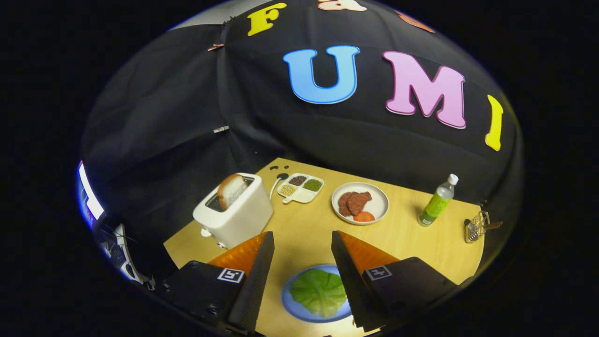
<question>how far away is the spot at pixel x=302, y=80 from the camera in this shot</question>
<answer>0.540 m from the camera.</answer>
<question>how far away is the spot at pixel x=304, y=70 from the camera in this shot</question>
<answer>0.506 m from the camera.</answer>
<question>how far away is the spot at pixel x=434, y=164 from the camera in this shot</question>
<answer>0.465 m from the camera.</answer>
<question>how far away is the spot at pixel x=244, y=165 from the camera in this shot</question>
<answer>1.043 m from the camera.</answer>
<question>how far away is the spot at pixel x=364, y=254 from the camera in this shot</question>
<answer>0.095 m from the camera.</answer>
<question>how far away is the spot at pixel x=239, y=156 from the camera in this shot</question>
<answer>1.004 m from the camera.</answer>
